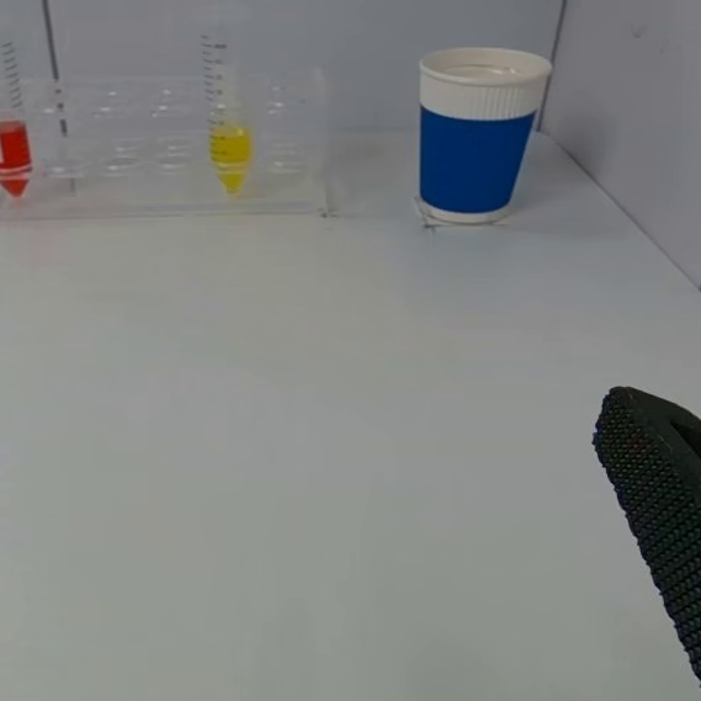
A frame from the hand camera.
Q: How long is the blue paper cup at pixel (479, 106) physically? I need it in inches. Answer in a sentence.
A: Lengthwise, the blue paper cup at pixel (479, 106) comes in at around 4.2 inches.
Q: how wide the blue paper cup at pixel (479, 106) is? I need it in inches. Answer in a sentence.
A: To grasp the blue paper cup at pixel (479, 106), the gripper must open about 2.5 inches.
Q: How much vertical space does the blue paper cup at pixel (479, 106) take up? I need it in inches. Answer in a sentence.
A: In this pose, the height of the blue paper cup at pixel (479, 106) is 3.6 inches.
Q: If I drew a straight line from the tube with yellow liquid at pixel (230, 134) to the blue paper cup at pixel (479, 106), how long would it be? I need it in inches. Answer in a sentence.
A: A string stretched from the tube with yellow liquid at pixel (230, 134) to the blue paper cup at pixel (479, 106) would measure 6.2 inches.
